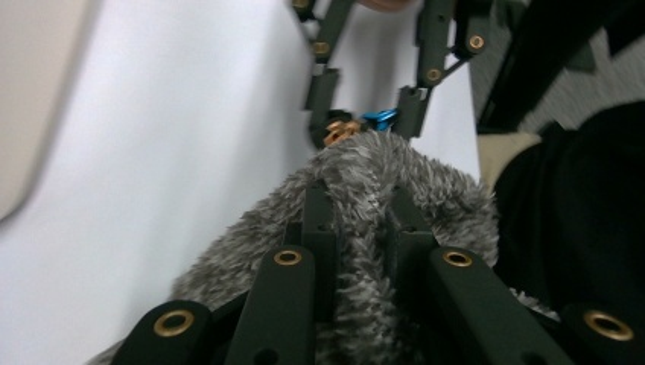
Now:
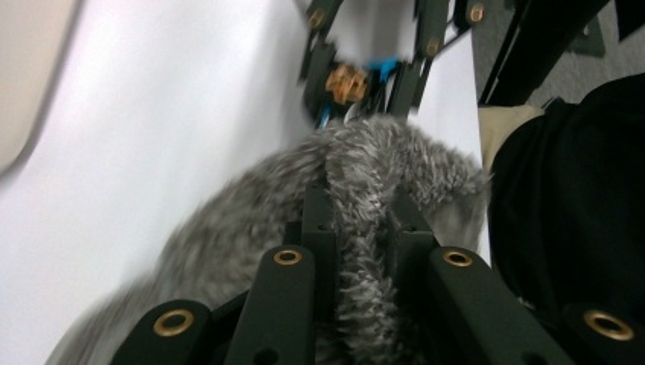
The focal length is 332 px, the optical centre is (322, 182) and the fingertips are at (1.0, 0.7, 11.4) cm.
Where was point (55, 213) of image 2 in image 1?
[56, 261]
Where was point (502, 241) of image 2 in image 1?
[506, 274]
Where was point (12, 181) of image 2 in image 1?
[13, 229]
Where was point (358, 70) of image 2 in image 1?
[355, 119]
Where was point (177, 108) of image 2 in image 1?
[177, 149]
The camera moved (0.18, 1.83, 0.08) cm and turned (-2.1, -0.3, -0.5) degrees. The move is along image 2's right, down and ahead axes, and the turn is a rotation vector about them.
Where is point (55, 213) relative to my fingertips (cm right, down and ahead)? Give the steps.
In image 1: (56, 261)
Lens distortion: small
Without the rotation = (56, 261) rotated by (2.1, 0.3, 0.5) degrees = (60, 246)
Shift in y = 246 - 213 = 33 px
Pixels from centre = 246 - 182 = 64 px
Depth = (focal length × move down - pixels from centre × move ahead) / shift = (332 × 1.83 - 64 × 0.08) / 33 = (607.56 - 5.12) / 33 = 602.44 / 33 = 18.3 cm
Right of the camera ≈ -15.0 cm
Down from the camera ≈ 1.7 cm
From the fingertips = (right, down, depth) - fingertips = (-15.0, 1.7, 18.3) - (1.0, 0.7, 11.4) = (-16.0, 1.0, 6.9) cm
Would the fingertips close on that exact spot? no
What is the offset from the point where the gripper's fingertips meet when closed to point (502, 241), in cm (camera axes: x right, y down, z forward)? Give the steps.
In image 1: (506, 274)
Lens distortion: small
Without the rotation = (506, 274) rotated by (2.1, 0.3, 0.5) degrees = (506, 263)
Shift in y = 263 - 241 = 22 px
Pixels from centre = 263 - 182 = 81 px
Depth = (focal length × move down - pixels from centre × move ahead) / shift = (332 × 1.83 - 81 × 0.08) / 22 = (607.56 - 6.48) / 22 = 601.08 / 22 = 27.3 cm
Right of the camera = (x - centre x) × depth / focal length = (502 - 322) × 27.3 / 332 = 14.8 cm
Down from the camera = (y - centre y) × depth / focal length = (241 - 182) × 27.3 / 332 = 4.9 cm
From the fingertips = (right, down, depth) - fingertips = (14.8, 4.9, 27.3) - (1.0, 0.7, 11.4) = (13.8, 4.2, 15.9) cm
Would the fingertips close on that exact spot? no
